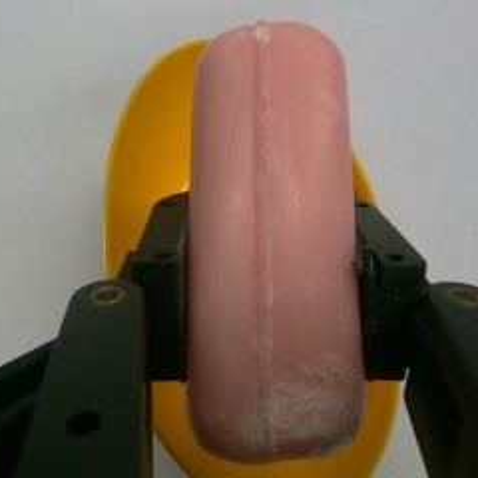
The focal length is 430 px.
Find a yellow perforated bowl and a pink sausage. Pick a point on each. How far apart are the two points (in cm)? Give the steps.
Yellow perforated bowl: at (152, 142), depth ≈ 12.6 cm
Pink sausage: at (275, 385), depth ≈ 6.2 cm
Gap in the image plane ≈ 5.8 cm
Depth gap = 12.6 - 6.2 = 6.4 cm
Total distance = √(gap in the image plane² + depth gap²) = √(5.8² + 6.4²) = 8.6 cm
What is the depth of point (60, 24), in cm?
18.5
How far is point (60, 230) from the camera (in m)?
0.162
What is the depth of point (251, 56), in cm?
7.1
